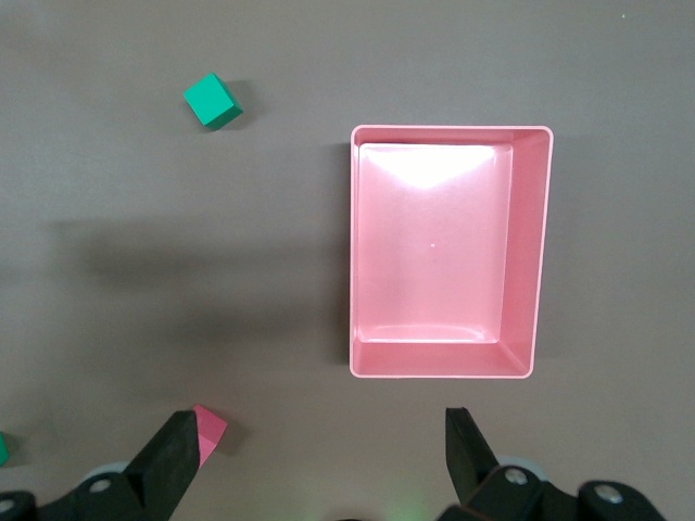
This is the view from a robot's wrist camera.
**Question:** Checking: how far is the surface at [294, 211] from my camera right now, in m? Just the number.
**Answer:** 0.615

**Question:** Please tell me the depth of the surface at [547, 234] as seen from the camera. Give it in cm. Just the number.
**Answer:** 61.7

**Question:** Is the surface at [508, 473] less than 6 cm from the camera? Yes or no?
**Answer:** no

